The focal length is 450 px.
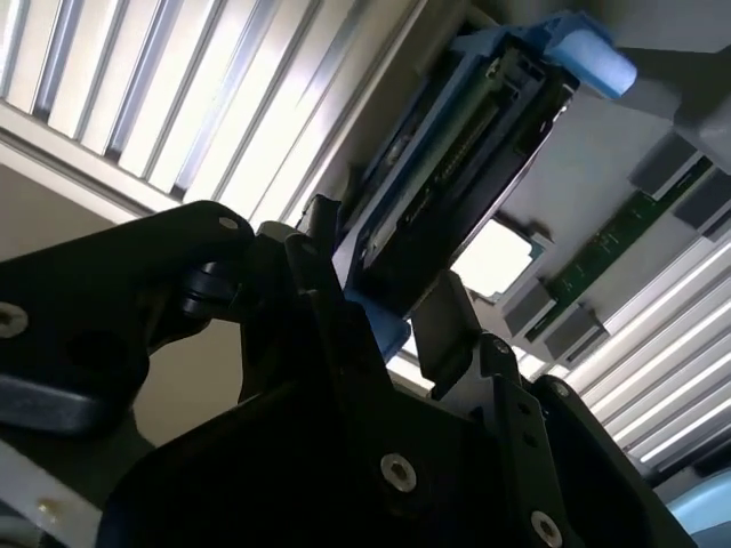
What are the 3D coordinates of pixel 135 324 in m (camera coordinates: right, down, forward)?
(-0.035, 0.007, 0.068)

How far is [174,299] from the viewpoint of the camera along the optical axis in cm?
9.0

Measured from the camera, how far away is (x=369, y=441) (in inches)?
2.57

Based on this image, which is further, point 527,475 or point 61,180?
point 61,180

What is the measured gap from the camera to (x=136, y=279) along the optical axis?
7.6 centimetres

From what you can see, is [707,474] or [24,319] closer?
[24,319]

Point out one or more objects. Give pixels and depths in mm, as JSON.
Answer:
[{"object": "disk", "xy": [457, 148], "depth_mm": 105}]

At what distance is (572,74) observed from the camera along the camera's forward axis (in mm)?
92

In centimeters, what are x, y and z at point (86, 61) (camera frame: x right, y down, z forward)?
(-14.7, -11.4, 23.4)

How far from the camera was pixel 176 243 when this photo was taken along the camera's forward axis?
86 millimetres

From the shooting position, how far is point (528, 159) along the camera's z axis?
0.337 feet

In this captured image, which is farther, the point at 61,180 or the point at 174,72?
the point at 61,180

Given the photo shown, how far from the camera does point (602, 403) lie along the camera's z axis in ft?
1.157

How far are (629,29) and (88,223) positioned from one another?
32.2 centimetres

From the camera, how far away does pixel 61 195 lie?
27.3cm

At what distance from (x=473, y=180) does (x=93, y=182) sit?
0.832ft

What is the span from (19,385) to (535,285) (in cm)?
27.5

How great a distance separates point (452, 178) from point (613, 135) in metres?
0.186
